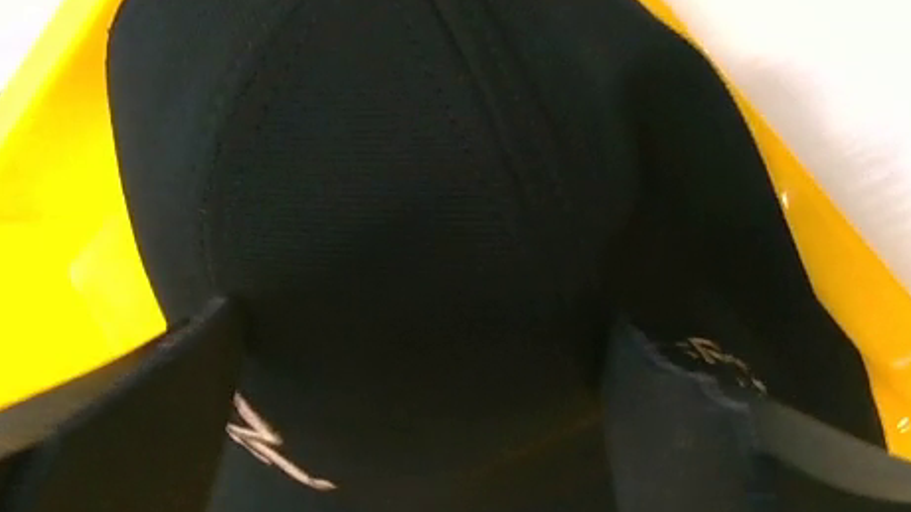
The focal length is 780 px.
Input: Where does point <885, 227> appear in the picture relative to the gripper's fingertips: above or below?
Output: Point <885, 227> appears above the gripper's fingertips in the picture.
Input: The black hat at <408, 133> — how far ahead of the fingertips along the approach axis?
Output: I'd say 0.9 cm.
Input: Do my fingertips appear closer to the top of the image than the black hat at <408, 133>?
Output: No.
